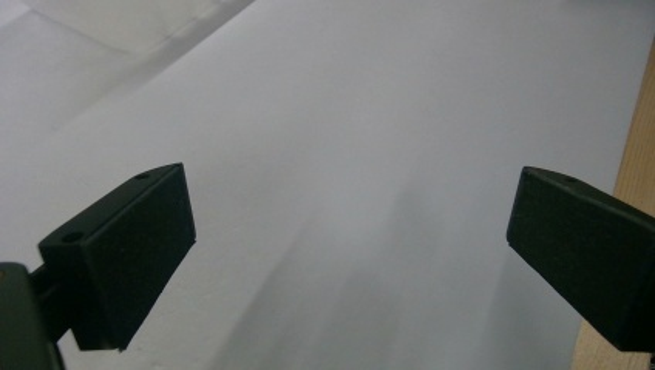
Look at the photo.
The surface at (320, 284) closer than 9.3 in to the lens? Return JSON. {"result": true}
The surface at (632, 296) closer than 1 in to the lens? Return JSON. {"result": false}
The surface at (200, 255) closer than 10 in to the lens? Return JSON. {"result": true}
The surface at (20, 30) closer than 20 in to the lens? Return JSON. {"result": true}
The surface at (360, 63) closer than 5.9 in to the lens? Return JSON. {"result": false}
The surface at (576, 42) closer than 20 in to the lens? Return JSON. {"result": true}
